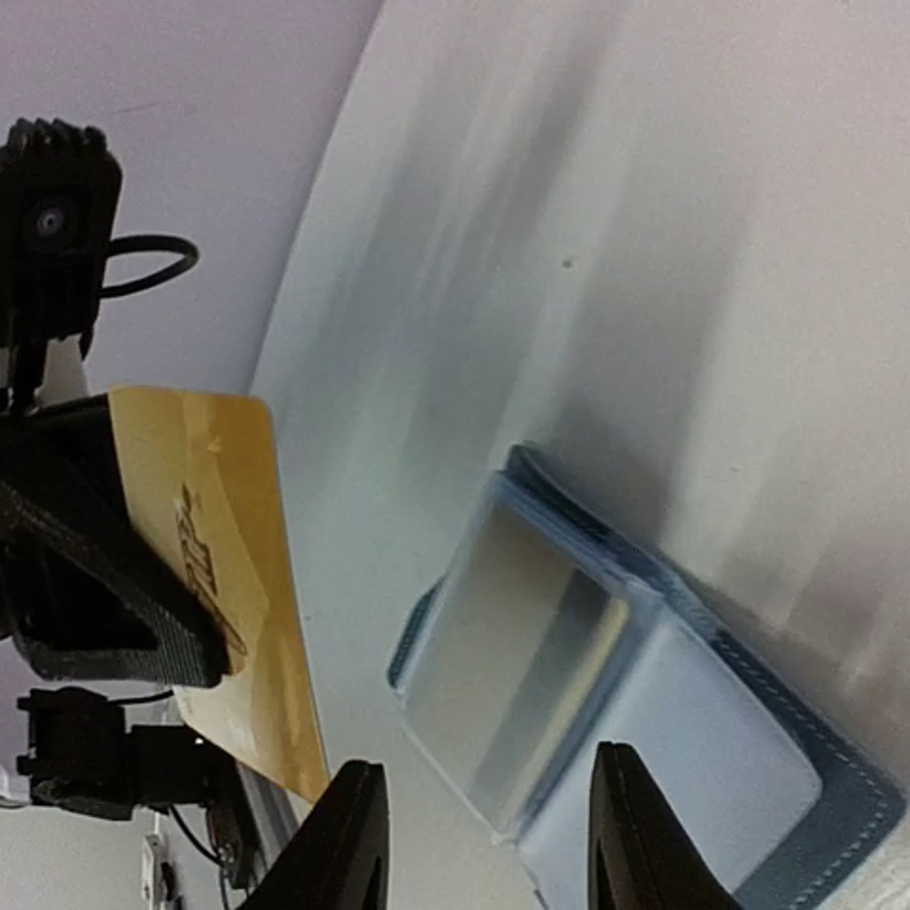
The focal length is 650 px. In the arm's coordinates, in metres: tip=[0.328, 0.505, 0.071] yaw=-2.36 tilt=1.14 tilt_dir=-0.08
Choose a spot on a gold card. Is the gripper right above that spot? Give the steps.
Gold card: at (196, 454)
Spot straight below the gripper: (726, 733)
Gap right in the picture ≈ -0.024 m
Gap up in the picture ≈ 0.055 m
Picture right, in the arm's axes = (cos(yaw), sin(yaw)) = (cos(-2.36), sin(-2.36)) = (-0.710, -0.704)
Picture up, in the arm's axes = (-sin(yaw), cos(yaw)) = (0.704, -0.710)
Move = gap right × picture right + gap up × picture up = -0.024 × (-0.710, -0.704) + 0.055 × (0.704, -0.710) = (0.056, -0.022) m
New position = tip + move = (0.328, 0.505) + (0.056, -0.022) = (0.384, 0.483) m
Length of the move = √(0.056² + (-0.022)²) = 0.060 m
Lined up (within 0.02 m)? 0.060 ≥ 0.02, so no
